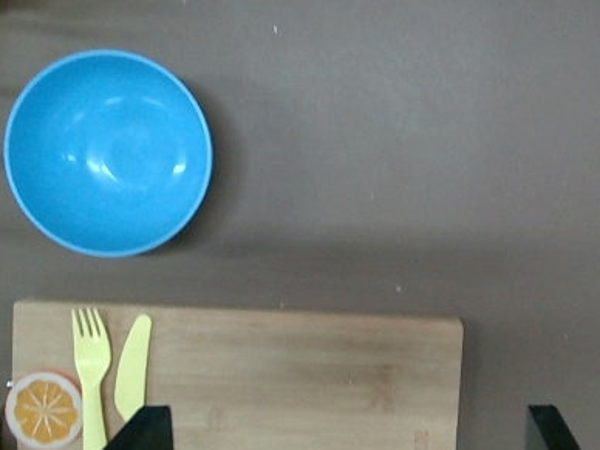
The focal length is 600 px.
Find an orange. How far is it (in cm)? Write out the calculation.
Position in the image: (45, 398)
Edges: (43, 371), (43, 449)
Size in pixels = 449 - 371 = 78 px
Actual size ≈ 5.7 cm
Depth = focal length · actual size / size in pixels = 600 · 5.7 / 78 = 43.8 cm
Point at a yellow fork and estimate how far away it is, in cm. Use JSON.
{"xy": [93, 351], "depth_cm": 42.9}
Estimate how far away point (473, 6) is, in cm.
44.4
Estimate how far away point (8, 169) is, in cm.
38.3
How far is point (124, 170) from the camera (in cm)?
42.9
